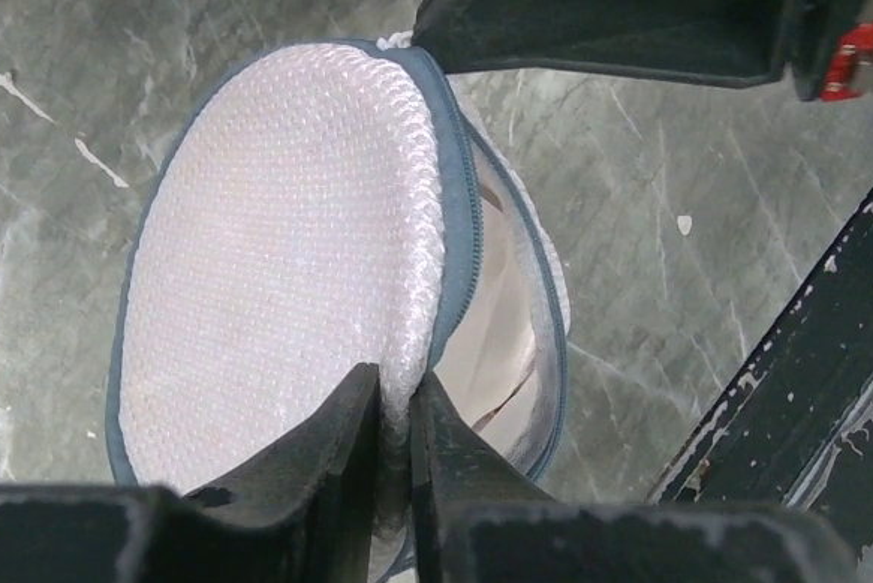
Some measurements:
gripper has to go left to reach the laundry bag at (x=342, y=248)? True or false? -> True
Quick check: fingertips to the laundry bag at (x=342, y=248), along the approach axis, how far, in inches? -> 1.1 in or so.
